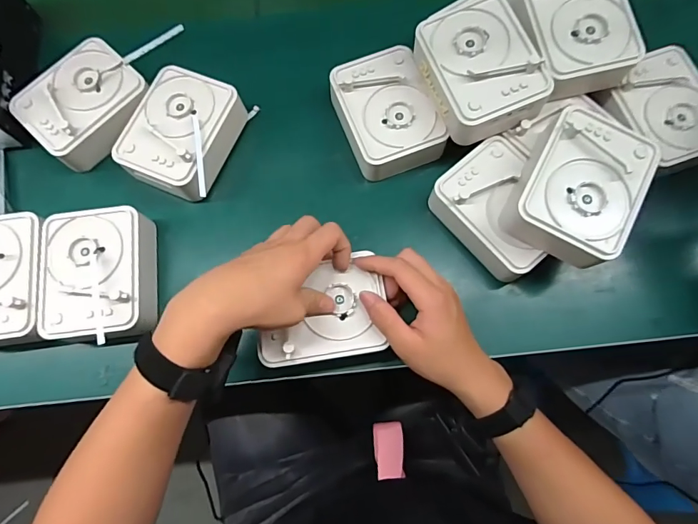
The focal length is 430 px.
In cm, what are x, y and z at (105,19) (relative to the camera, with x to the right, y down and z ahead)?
(-33.6, -33.4, 59.3)

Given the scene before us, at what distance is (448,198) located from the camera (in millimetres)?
427

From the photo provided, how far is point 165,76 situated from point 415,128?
0.917 ft

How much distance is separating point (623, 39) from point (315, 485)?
59.0 cm

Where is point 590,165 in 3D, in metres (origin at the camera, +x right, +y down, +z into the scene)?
(0.215, -0.086, 0.383)

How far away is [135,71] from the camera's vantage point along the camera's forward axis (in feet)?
1.564

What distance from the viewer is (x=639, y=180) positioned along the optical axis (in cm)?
37.9

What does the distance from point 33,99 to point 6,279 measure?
0.199 metres

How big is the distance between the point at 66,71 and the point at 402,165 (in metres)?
0.383

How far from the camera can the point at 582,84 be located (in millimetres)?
431

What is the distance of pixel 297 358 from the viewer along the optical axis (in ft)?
1.296

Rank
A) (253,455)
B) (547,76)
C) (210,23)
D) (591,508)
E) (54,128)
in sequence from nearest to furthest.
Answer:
1. (591,508)
2. (547,76)
3. (54,128)
4. (253,455)
5. (210,23)

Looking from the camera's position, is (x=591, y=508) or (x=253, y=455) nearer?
(x=591, y=508)

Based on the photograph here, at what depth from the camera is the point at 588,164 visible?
15.07 inches

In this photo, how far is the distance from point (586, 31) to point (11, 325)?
62.0cm

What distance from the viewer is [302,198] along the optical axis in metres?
0.490

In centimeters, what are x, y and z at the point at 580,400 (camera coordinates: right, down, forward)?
(33.7, 20.2, 62.6)

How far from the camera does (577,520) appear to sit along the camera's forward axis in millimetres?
367

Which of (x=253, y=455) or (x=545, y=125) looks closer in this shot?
(x=545, y=125)

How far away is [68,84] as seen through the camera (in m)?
0.469

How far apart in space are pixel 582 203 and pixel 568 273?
0.098 m

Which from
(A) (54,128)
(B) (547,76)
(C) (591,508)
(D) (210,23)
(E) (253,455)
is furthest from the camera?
(D) (210,23)

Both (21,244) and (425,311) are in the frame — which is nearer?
(425,311)
